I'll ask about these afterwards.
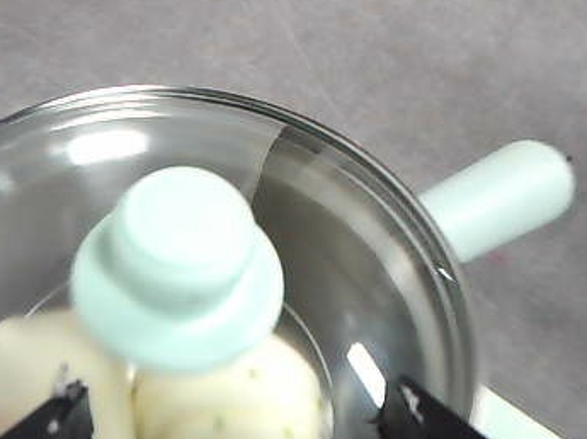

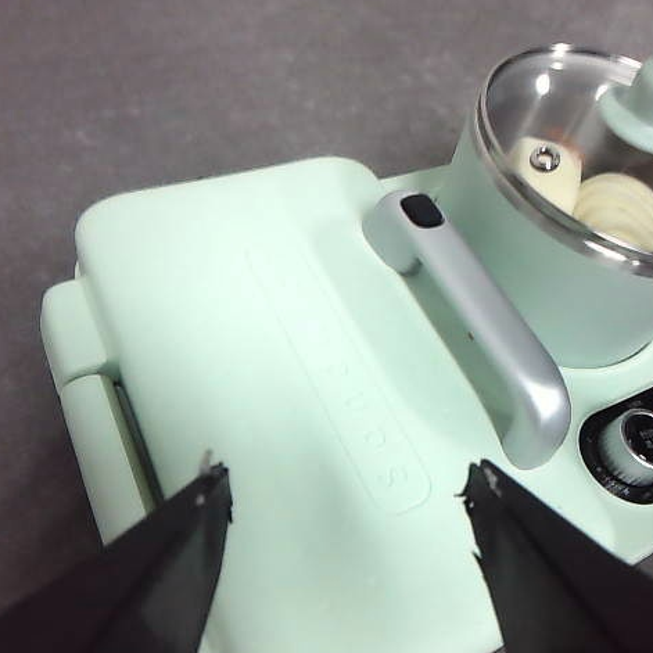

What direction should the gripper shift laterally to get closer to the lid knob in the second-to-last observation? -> Left.
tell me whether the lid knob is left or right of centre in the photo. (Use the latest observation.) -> Right.
